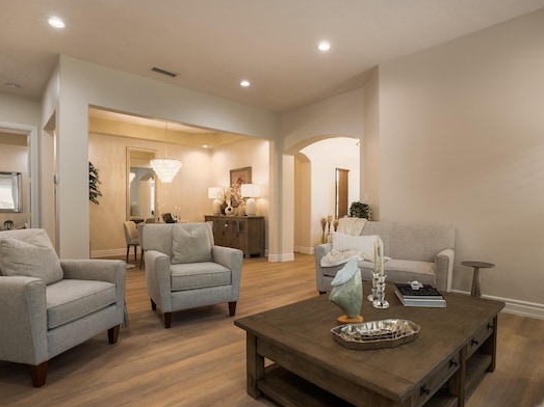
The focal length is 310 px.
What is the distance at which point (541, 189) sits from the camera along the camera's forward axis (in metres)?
2.93

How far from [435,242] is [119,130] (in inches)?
254

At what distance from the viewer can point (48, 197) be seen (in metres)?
5.12

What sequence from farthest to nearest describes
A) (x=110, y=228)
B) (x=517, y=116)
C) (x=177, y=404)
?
(x=110, y=228) > (x=517, y=116) > (x=177, y=404)

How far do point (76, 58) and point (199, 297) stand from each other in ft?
10.9

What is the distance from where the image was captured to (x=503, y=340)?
96.2 inches

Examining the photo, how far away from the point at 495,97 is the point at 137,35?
3836mm

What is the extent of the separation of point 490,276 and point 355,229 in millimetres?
1496

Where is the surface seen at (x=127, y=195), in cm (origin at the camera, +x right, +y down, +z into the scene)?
(-318, -17, 699)

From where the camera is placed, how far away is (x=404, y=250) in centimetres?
355

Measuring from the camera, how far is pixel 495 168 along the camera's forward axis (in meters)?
3.21

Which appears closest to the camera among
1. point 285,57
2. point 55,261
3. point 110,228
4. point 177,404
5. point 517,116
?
point 177,404

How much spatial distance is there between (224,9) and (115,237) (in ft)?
18.1

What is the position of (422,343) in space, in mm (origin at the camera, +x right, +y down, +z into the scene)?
(704, 652, 1418)

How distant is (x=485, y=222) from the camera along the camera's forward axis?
3273 millimetres

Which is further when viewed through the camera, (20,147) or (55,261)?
(20,147)

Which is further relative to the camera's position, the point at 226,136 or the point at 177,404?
the point at 226,136

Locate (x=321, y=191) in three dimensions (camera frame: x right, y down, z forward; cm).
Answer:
(117, -27, 724)

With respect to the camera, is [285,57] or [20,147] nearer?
[285,57]

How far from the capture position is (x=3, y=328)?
1.87 metres

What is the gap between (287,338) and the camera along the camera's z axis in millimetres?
1484

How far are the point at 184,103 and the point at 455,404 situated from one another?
15.7 feet

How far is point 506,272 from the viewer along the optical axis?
10.3ft
